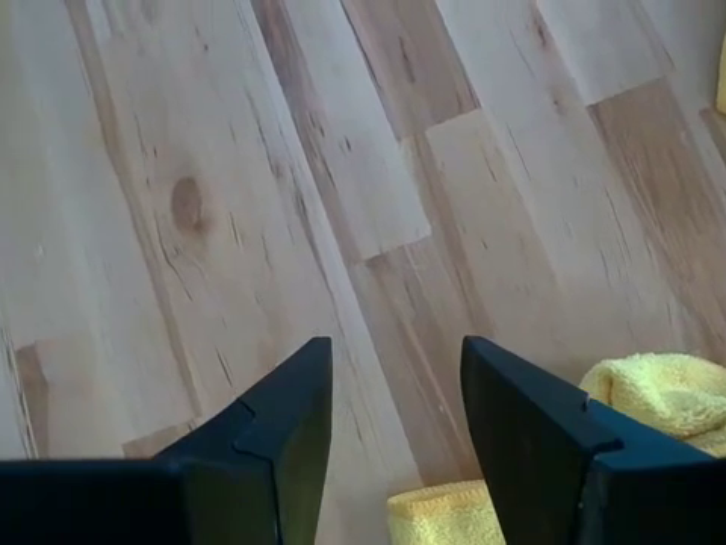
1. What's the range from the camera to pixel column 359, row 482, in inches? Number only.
8.7
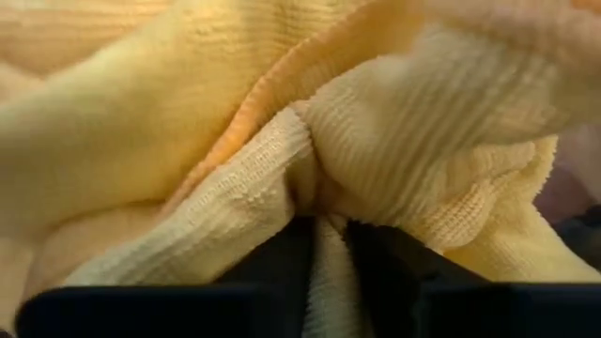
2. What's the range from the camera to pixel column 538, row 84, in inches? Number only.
2.7
